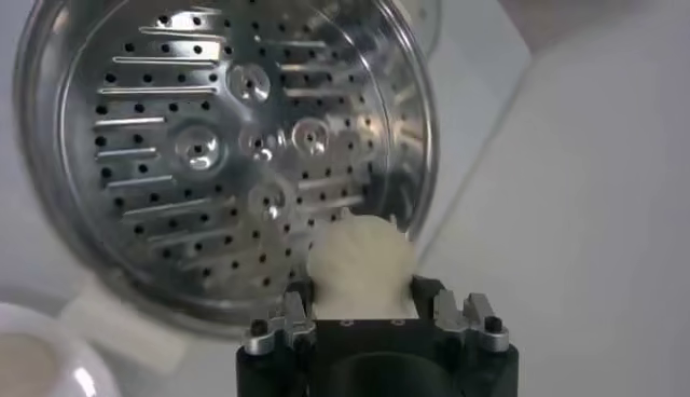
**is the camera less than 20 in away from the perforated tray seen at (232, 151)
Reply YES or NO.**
YES

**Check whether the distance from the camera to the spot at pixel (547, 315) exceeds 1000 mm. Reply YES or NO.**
NO

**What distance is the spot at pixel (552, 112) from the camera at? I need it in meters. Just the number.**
0.590

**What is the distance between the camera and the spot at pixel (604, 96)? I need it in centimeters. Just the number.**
53.6

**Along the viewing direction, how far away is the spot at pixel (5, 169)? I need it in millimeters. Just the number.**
353

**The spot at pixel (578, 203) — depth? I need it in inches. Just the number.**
18.8

